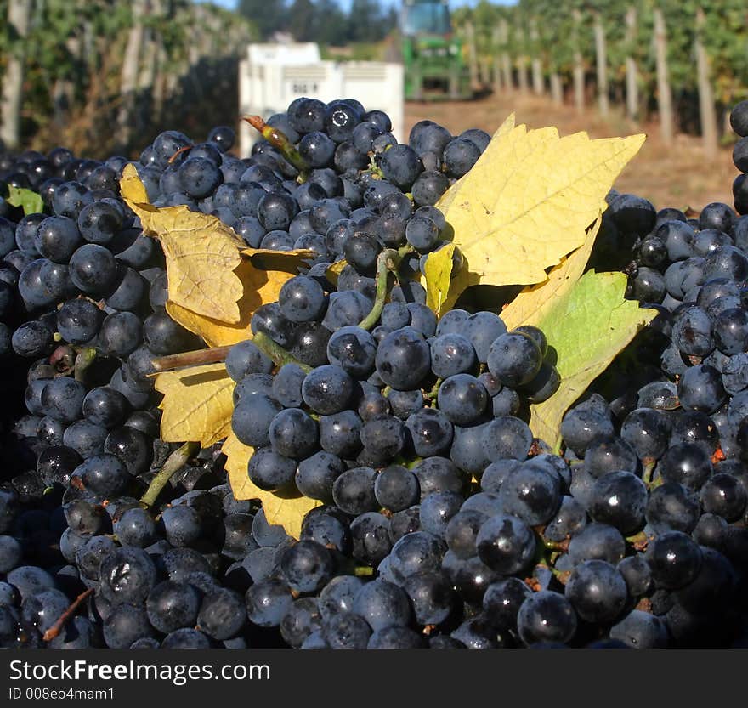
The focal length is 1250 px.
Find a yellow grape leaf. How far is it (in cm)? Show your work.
Position in the image: (531, 201)
Edges: (463, 253), (643, 136)
Apparent size = sqrt((643 - 463)**2 + (253 - 136)**2) = 215 px
True size ~ 5.1 cm
Distance from the camera = focal length * true size / apparent size = 1250 * 5.1 / 215 = 29.7 cm
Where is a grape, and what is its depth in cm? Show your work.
Position in the image: (403, 359)
Edges: (399, 390), (407, 327)
Apparent size = sqrt((407 - 399)**2 + (390 - 327)**2) = 64 px
True size ~ 1.4 cm
Distance from the camera = focal length * true size / apparent size = 1250 * 1.4 / 64 = 27.3 cm
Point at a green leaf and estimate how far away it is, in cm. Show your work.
Position in the image: (584, 340)
Edges: (536, 437), (616, 274)
Apparent size = sqrt((616 - 536)**2 + (437 - 274)**2) = 182 px
True size ~ 4.2 cm
Distance from the camera = focal length * true size / apparent size = 1250 * 4.2 / 182 = 28.8 cm
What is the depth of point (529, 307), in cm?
29.4
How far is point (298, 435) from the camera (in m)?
0.28
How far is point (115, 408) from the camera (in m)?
0.30
